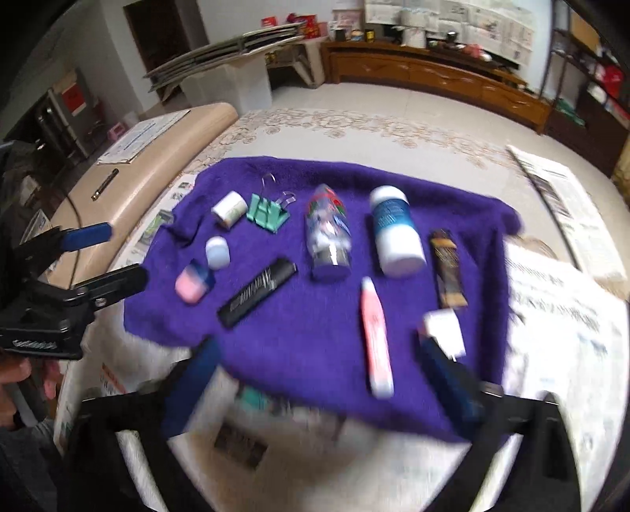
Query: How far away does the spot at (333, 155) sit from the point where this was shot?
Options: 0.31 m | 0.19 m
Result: 0.31 m
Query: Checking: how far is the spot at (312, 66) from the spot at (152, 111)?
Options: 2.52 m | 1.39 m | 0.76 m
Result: 2.52 m
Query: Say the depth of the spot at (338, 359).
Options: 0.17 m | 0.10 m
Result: 0.17 m
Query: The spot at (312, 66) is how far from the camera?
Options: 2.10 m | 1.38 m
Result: 1.38 m
